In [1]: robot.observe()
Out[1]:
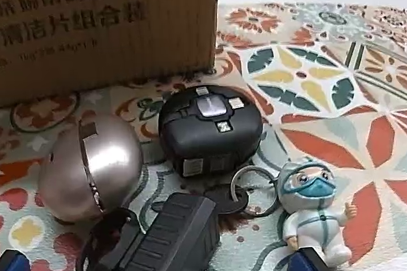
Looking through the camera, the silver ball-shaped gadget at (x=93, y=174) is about 13.5 cm away.
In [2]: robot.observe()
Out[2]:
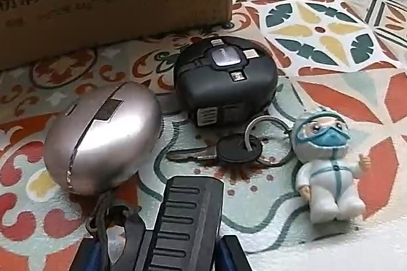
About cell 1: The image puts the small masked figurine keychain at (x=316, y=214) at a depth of 13.2 cm.
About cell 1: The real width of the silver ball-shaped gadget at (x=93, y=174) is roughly 4.8 cm.
